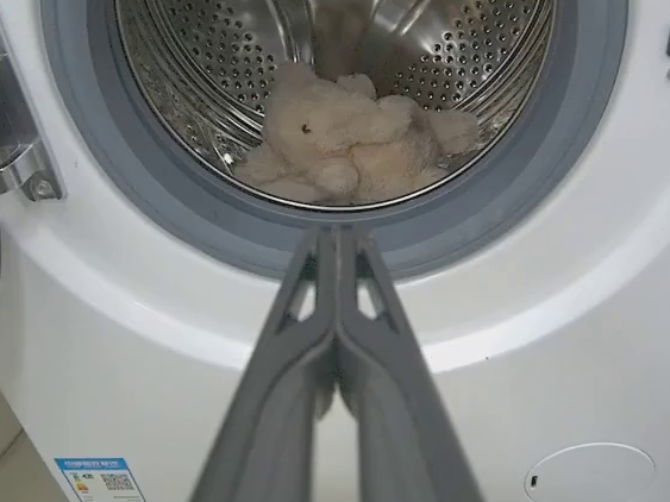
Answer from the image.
* **range the spot at (110, 205) to the spot at (592, 294) (metres):** 0.343
* **the spot at (199, 390) vs the spot at (110, 205) nearer:** spot at (110, 205)
* **the spot at (592, 294) distance to camera (metres):** 0.405
* **depth margin the spot at (118, 483) over the spot at (536, 426) (metres):** 0.086
* **distance from camera to the spot at (105, 33) (metres):** 0.368
* **depth to the spot at (182, 101) (metres):** 0.514
